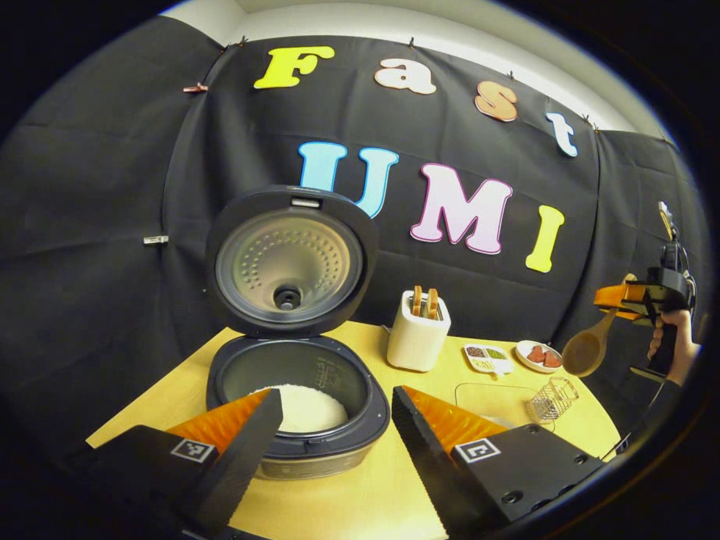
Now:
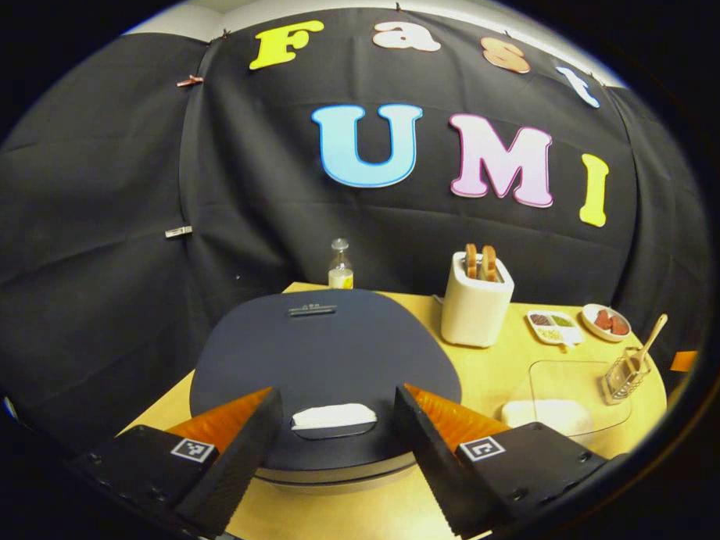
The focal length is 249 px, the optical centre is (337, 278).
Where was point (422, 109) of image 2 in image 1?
[399, 156]
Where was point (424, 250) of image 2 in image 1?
[376, 285]
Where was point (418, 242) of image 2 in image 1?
[371, 278]
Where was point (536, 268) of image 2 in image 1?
[477, 307]
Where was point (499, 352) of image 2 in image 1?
[435, 376]
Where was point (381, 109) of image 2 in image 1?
[363, 151]
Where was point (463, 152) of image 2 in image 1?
[427, 200]
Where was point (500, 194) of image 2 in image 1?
[453, 240]
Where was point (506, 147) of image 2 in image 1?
[467, 197]
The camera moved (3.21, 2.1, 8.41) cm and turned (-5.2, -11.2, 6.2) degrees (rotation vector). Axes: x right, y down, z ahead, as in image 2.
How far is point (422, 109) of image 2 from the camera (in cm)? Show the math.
In image 1: (399, 156)
Lens distortion: too large to triangulate
Depth by eye ≈ 53.7 cm
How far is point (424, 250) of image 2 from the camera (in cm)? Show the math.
In image 1: (376, 285)
Lens distortion: small
Corrected for the turn = (376, 285) rotated by (5.2, 11.2, -6.2) degrees = (428, 255)
Parallax in y = 255 - 250 = 5 px, too small to triangulate
Depth by eye ≈ 70.6 cm
